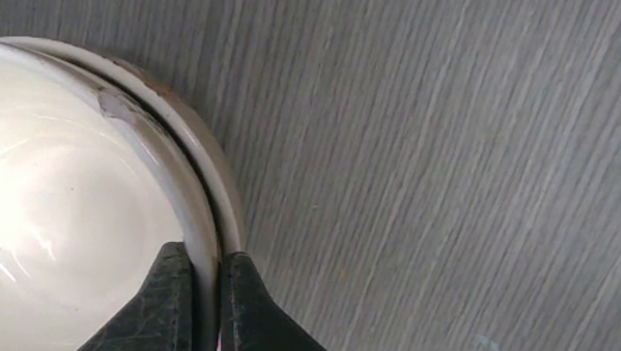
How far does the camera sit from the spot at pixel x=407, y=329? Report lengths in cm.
21.6 cm
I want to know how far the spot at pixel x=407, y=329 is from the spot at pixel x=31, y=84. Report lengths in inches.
5.8 in
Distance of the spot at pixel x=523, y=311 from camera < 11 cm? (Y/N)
N
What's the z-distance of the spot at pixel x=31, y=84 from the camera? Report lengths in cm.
14.3 cm
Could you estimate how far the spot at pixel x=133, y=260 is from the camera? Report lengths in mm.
176 mm
